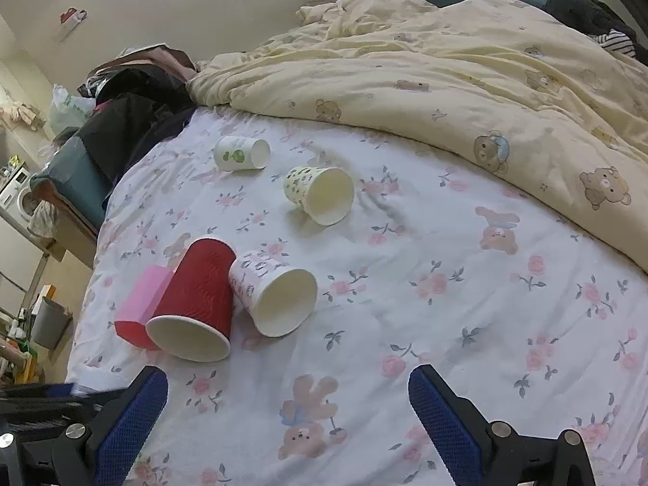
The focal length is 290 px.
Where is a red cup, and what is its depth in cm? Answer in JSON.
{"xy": [189, 325], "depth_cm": 25.1}
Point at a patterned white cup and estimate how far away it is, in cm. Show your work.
Position in the image: (279, 295)
Edges: (253, 250), (299, 325)
Size in pixels = sqrt((299 - 253)^2 + (325 - 250)^2) = 88 px
Actual size: about 8.7 cm
Distance from the camera = focal length * actual size / size in pixels = 290 * 8.7 / 88 = 28.7 cm
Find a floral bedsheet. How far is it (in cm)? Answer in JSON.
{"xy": [287, 459], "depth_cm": 21.2}
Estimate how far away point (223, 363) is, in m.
0.296
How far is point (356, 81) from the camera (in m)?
0.393
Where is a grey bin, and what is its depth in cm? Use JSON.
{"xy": [51, 321], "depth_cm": 121.6}
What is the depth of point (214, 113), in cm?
74.7
